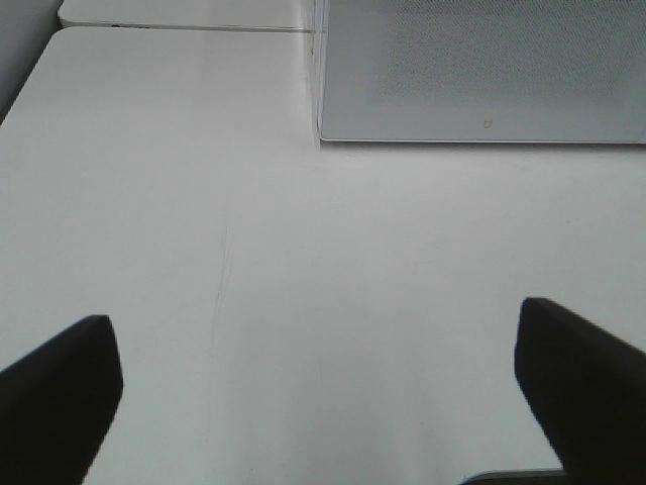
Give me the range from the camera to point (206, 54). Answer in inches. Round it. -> 25 inches
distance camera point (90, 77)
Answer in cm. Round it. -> 61 centimetres
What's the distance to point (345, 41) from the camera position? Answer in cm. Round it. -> 43 centimetres
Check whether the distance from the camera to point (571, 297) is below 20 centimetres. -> no
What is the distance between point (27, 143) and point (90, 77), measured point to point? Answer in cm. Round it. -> 13 centimetres
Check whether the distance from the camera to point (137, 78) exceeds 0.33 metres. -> yes
